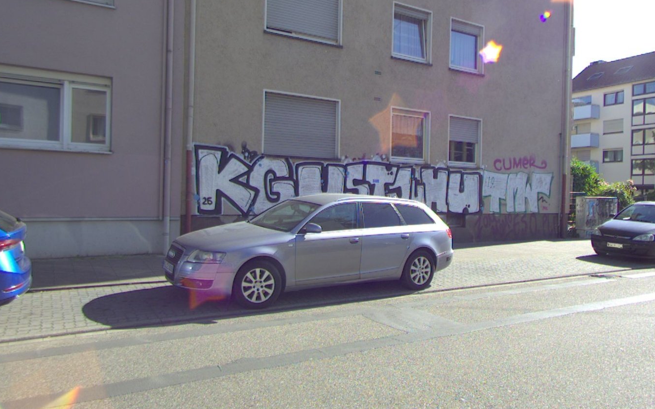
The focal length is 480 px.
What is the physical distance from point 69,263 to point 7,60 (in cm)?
369

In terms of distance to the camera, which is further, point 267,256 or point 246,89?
point 246,89

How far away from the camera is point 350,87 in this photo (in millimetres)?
12302

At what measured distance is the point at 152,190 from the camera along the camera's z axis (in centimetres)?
987

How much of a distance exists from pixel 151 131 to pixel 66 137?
1539 mm

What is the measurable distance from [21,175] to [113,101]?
210cm

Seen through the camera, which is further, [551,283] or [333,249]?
[551,283]

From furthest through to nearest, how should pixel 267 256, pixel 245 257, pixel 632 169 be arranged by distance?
1. pixel 632 169
2. pixel 267 256
3. pixel 245 257

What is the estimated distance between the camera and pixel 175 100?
10.0 meters

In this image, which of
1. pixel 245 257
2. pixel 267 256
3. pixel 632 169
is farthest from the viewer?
pixel 632 169

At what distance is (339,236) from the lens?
23.1 ft

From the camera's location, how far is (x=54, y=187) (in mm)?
8989

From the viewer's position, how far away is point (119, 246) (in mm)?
9606

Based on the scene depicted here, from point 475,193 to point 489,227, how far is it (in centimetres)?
122

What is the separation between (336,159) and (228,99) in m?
3.07

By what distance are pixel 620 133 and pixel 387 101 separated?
43.6m

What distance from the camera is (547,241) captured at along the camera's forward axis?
14315 mm

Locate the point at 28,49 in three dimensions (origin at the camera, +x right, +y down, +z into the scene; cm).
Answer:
(-548, -273, 875)

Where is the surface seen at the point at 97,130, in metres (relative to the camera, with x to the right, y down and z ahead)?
(-4.62, -1.42, 9.60)

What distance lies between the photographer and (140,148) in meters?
9.70

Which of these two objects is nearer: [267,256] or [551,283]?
[267,256]

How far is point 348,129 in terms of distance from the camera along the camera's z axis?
12.3 metres

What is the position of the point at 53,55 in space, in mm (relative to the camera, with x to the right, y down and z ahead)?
(-5100, -2675, 8890)
